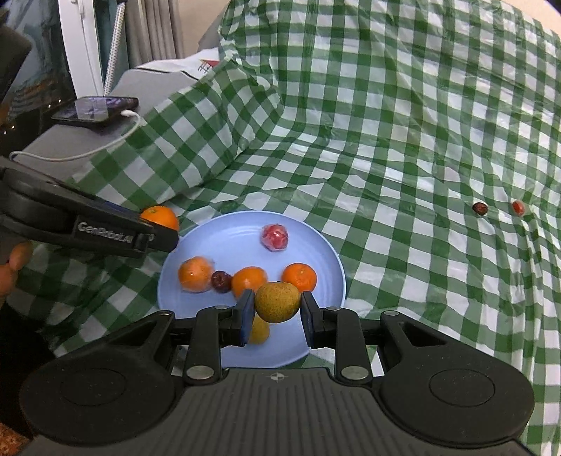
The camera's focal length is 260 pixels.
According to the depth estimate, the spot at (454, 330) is 238 mm from the camera.
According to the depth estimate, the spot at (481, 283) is 277 mm from the camera.
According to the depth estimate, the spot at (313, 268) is 297 mm from the camera.
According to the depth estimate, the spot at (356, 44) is 424 mm from the camera.
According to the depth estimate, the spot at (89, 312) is 244 mm from the camera.
